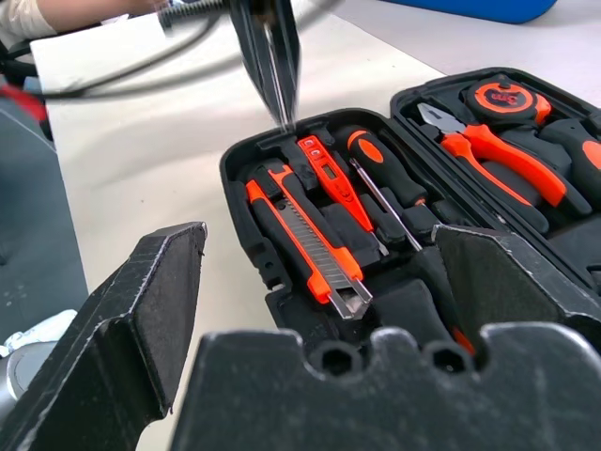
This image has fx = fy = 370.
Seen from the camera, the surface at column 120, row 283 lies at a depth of 65 millimetres.
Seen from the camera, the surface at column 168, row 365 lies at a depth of 70 millimetres.
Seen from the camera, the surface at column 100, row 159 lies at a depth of 337 millimetres.
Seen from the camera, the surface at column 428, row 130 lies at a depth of 293 millimetres.
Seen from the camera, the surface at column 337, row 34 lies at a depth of 481 millimetres.
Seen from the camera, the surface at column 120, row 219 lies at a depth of 285 millimetres.
